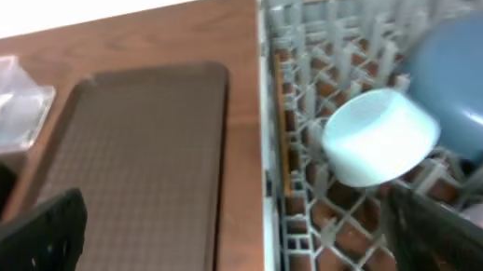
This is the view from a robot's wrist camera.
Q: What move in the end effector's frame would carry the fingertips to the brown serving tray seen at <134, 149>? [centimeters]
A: Left 15.0 cm, down 19.4 cm and forward 32.8 cm.
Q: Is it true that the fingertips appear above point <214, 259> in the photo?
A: Yes.
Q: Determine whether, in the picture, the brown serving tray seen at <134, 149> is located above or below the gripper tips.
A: Above.
